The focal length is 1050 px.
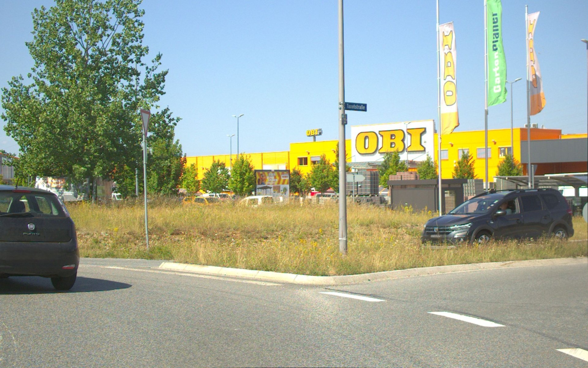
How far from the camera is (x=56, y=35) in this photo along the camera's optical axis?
43.0 m

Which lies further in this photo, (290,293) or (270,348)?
(290,293)

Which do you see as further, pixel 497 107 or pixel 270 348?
pixel 497 107

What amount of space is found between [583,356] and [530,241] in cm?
1588

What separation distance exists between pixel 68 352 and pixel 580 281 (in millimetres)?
11525

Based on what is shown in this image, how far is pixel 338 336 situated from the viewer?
33.2 ft

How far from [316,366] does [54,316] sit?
4.02m

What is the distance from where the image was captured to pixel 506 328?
10854 mm

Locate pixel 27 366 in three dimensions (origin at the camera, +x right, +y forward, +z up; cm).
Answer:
(-208, 828, -146)

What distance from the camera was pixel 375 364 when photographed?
28.2ft

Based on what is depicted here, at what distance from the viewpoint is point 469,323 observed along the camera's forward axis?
11125 mm

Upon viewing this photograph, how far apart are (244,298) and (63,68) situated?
30158 millimetres

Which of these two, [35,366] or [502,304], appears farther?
[502,304]

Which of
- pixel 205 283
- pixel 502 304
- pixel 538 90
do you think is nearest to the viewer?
pixel 502 304

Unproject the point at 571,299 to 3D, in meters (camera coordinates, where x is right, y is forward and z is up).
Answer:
(3.91, 14.69, -1.65)

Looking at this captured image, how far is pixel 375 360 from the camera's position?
29.0ft

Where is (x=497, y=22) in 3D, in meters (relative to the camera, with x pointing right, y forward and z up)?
(8.54, 43.64, 6.49)

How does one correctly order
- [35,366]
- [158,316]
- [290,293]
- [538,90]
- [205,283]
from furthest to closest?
[538,90] > [205,283] > [290,293] > [158,316] > [35,366]

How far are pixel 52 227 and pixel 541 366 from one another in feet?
24.6

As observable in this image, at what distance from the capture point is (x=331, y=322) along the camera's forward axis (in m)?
11.2

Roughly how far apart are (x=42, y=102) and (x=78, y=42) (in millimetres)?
2897

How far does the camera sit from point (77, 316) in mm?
11599

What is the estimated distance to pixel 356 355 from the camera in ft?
29.4
